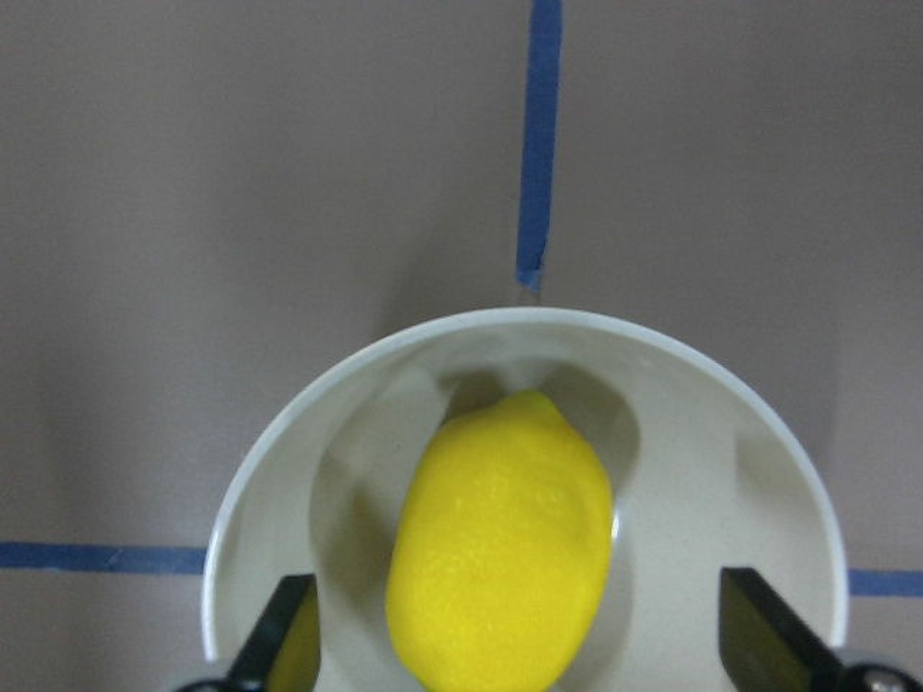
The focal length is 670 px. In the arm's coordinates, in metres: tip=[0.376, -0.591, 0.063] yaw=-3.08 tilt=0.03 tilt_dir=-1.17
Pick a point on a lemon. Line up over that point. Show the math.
Lemon: pixel (505, 532)
Going straight down, the gripper lands at: (512, 575)
Offset right in the picture ≈ -0.002 m
Offset up in the picture ≈ 0.010 m
Picture right, in the arm's axes = (cos(yaw), sin(yaw)) = (cos(-3.08), sin(-3.08)) = (-0.998, -0.062)
Picture up, in the arm's axes = (-sin(yaw), cos(yaw)) = (0.062, -0.998)
Move = offset right × picture right + offset up × picture up = -0.002 × (-0.998, -0.062) + 0.010 × (0.062, -0.998) = (0.003, -0.010) m
New position = tip + move = (0.376, -0.591) + (0.003, -0.010) = (0.379, -0.601) m
Distance to move = √(0.003² + (-0.010)²) = 0.010 m
Lined up before moving (within 0.02 m)? 0.010 < 0.02, so yes
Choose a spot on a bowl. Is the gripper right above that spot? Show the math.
Bowl: pixel (716, 486)
Going straight down, the gripper lands at: (512, 575)
Offset right in the picture ≈ 0.060 m
Offset up in the picture ≈ 0.012 m
Picture right, in the arm's axes = (cos(yaw), sin(yaw)) = (cos(-3.08), sin(-3.08)) = (-0.998, -0.062)
Picture up, in the arm's axes = (-sin(yaw), cos(yaw)) = (0.062, -0.998)
Move = offset right × picture right + offset up × picture up = 0.060 × (-0.998, -0.062) + 0.012 × (0.062, -0.998) = (-0.059, -0.016) m
New position = tip + move = (0.376, -0.591) + (-0.059, -0.016) = (0.317, -0.607) m
Distance to move = √((-0.059)² + (-0.016)²) = 0.061 m
Lined up (within 0.02 m)? 0.061 ≥ 0.02, so no
